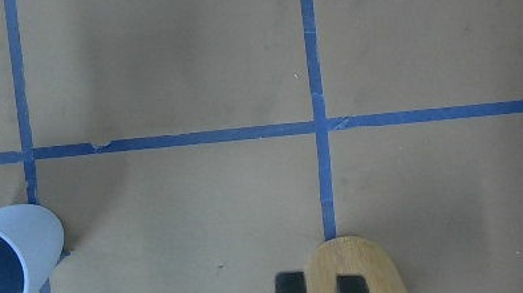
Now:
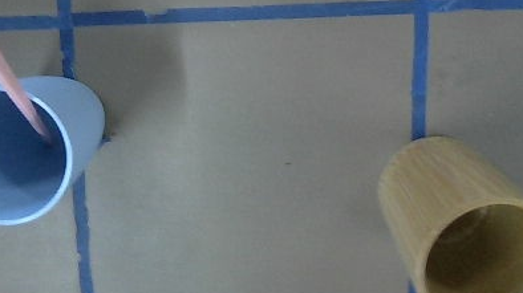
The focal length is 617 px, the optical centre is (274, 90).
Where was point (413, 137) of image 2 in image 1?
[326, 238]
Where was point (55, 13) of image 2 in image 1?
[19, 149]
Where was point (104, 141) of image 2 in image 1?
[63, 256]
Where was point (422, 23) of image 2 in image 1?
[323, 140]
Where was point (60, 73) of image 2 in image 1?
[25, 200]
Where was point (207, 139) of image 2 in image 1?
[151, 249]
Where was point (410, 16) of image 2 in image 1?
[312, 135]
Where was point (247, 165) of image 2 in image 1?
[186, 269]
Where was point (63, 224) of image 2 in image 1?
out of view
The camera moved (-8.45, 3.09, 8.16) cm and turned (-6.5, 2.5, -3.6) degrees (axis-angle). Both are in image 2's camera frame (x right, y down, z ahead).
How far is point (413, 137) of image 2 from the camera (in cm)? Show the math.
Same point in image 1: (326, 238)
Lens distortion: small
With the camera's turn undone = (326, 238) rotated by (6.5, -2.5, 3.6) degrees = (291, 167)
Shift in x = 291 - 413 = -122 px
Pixels from centre = 291 - 274 = 17 px
Depth = (focal length · move right - pixels from centre · move ahead) / shift = (617 · (-8.45) - 17 · 8.16) / (-122) = (-5213.65 - 138.72) / (-122) = -5352.37 / (-122) = 43.9 cm
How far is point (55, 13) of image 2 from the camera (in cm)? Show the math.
Same point in image 1: (19, 149)
Lens distortion: small
With the camera's turn undone = (19, 149) rotated by (6.5, -2.5, 3.6) degrees = (-13, 62)
Shift in x = -13 - 55 = -68 px
Pixels from centre = -13 - 274 = -287 px
Depth = (focal length · move right - pixels from centre · move ahead) / shift = (617 · (-8.45) - (-287) · 8.16) / (-68) = (-5213.65 - (-2341.92)) / (-68) = -2871.73 / (-68) = 42.2 cm
